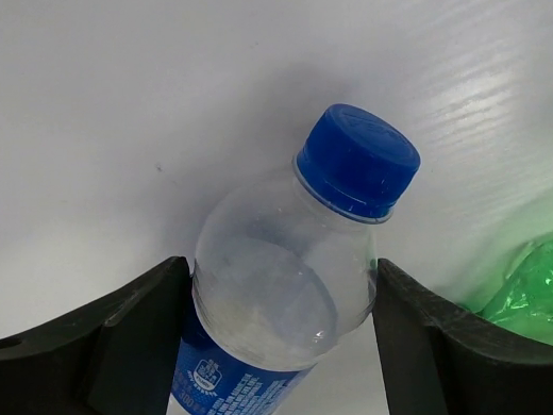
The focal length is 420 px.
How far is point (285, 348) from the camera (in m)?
0.123
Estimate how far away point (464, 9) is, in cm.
12.3
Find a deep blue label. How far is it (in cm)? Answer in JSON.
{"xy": [224, 391], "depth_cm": 13.7}
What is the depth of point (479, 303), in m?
0.184
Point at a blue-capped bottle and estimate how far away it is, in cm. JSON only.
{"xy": [284, 278], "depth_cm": 12.0}
